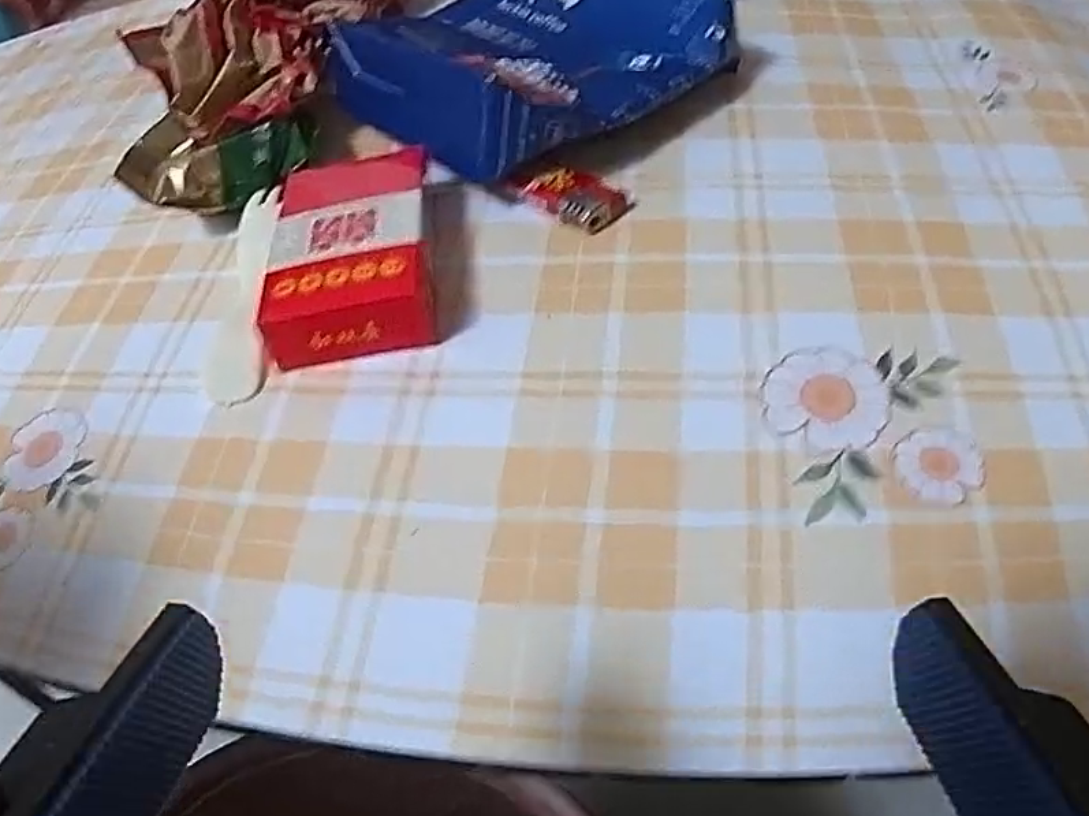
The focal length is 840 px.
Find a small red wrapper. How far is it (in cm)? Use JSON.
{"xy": [577, 196], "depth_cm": 30.5}
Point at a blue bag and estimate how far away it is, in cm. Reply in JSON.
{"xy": [545, 49], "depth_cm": 36.1}
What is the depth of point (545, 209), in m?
0.315
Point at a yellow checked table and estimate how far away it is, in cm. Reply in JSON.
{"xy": [831, 268], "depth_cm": 27.6}
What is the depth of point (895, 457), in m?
0.222
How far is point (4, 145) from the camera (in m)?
0.460
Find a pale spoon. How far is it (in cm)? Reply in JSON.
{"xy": [237, 366], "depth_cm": 27.9}
